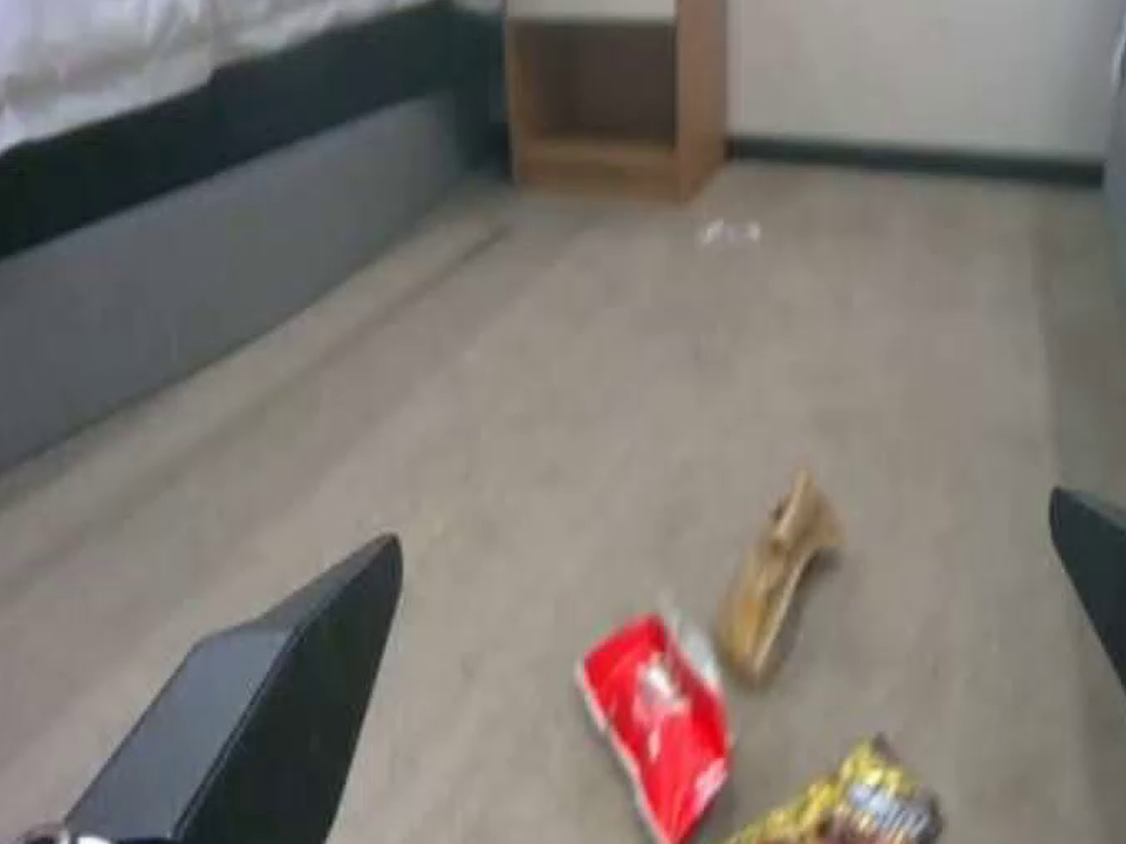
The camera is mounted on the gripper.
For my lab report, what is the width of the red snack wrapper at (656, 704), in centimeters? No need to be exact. 8 cm
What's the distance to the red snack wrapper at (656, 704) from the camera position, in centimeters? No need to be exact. 60 cm
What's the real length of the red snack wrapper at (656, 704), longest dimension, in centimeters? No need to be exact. 15 cm
